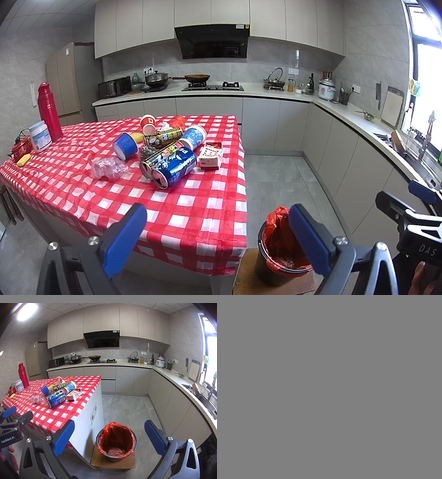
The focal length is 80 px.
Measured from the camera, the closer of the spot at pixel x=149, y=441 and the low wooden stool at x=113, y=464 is the low wooden stool at x=113, y=464.
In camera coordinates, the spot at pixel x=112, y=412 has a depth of 163.8 cm.
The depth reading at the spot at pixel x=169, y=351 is 156.9 cm.
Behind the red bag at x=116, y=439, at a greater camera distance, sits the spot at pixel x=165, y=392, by 58.2 cm.
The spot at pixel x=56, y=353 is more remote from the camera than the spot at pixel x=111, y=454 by 167.0 cm.
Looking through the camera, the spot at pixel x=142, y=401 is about 191.0 cm away.
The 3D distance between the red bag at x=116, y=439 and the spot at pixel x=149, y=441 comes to 79.6 cm.
